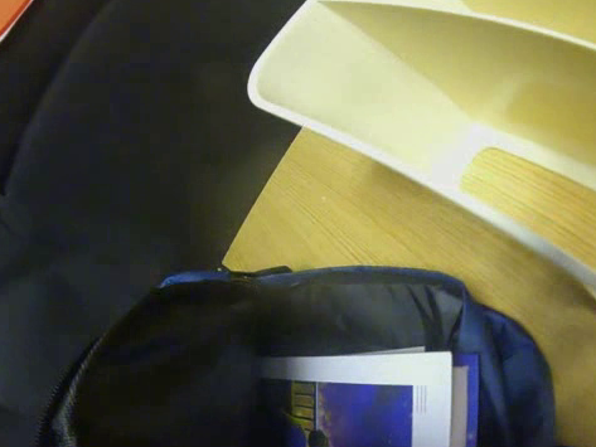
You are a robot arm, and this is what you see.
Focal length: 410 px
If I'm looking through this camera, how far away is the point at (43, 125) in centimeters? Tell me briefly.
Looks like 33.6 cm.
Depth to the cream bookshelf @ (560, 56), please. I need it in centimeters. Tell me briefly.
I'd estimate 13.1 cm.
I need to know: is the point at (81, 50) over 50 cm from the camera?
Nope
